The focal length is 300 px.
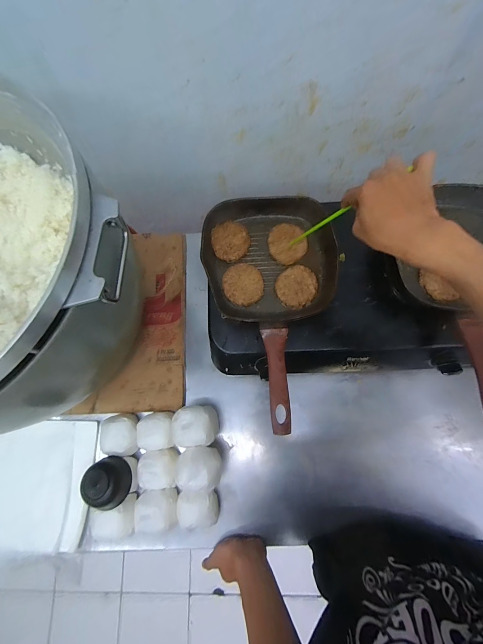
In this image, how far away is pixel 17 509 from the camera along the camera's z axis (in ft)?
2.029

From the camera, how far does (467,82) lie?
22.56 inches

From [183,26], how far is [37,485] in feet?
3.054

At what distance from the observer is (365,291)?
585 mm

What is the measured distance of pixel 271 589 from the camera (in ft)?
1.604

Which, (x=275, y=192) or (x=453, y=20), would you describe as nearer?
(x=453, y=20)

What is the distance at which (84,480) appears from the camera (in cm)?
55.0

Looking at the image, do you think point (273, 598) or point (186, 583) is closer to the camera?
point (273, 598)

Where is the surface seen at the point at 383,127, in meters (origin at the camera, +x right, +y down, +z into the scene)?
(0.336, -0.461, 0.704)

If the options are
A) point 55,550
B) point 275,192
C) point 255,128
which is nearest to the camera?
point 55,550

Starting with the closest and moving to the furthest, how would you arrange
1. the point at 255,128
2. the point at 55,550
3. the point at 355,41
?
the point at 355,41
the point at 55,550
the point at 255,128

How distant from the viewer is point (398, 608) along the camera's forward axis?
298 mm

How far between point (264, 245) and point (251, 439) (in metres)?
0.406

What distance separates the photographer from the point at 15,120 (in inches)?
16.61

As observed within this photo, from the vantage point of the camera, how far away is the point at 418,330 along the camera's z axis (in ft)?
1.875

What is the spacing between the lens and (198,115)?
0.672 m

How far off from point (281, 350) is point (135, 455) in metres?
0.394

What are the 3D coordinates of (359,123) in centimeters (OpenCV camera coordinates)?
(27.9, -46.8, 69.9)

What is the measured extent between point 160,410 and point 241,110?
0.691 metres

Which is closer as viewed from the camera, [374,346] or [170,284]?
[374,346]

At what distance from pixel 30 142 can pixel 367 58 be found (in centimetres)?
62.0

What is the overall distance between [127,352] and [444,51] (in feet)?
2.636

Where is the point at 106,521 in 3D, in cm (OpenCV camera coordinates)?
(-26.2, 38.7, 57.5)
